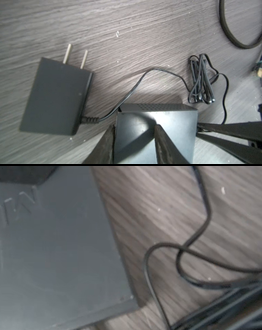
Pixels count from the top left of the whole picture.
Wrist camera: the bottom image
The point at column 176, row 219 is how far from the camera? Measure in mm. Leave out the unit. 109
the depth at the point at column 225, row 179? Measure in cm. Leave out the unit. 11
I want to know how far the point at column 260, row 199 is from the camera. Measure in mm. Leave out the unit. 107
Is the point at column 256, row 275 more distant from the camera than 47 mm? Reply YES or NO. YES.
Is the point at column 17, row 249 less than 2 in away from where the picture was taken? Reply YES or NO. NO.
